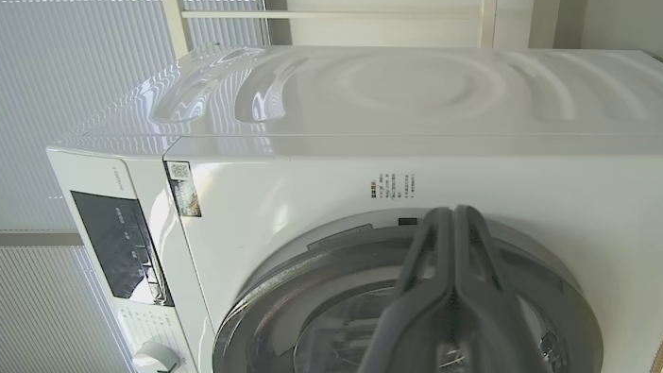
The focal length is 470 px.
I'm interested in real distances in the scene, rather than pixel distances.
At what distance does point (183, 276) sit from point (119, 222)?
8.0 cm

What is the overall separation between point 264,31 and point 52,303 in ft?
4.027

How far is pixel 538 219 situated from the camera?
0.416m

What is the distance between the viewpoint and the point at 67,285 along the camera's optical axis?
68.42 inches

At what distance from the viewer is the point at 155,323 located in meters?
0.566

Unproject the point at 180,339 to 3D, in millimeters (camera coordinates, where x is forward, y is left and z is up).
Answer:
(571, 160, -166)

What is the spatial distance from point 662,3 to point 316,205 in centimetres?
66.2

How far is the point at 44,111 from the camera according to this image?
4.584 ft

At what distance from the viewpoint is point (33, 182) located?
1.530 meters

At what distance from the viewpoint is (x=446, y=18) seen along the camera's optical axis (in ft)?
3.572

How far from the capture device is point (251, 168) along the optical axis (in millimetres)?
443

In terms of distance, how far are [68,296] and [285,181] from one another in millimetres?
1592

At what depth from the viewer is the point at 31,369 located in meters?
1.977

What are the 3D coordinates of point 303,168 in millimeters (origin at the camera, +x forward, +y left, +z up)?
(434, 24, 17)

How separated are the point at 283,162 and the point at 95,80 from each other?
3.593 feet

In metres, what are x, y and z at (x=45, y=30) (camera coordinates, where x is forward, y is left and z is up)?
(1.285, 0.703, 0.393)

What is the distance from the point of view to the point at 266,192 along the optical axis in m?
0.450
